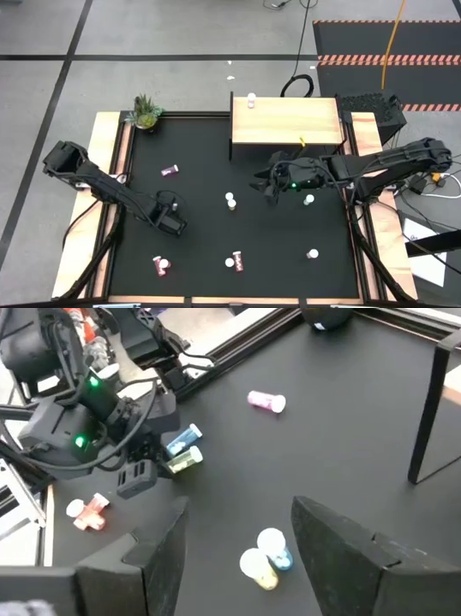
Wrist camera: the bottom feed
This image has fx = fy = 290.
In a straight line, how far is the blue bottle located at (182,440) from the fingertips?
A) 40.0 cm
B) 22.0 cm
A
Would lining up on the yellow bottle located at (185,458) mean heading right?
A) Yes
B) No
B
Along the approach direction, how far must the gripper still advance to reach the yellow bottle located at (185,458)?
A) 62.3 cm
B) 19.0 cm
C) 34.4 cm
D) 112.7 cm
C
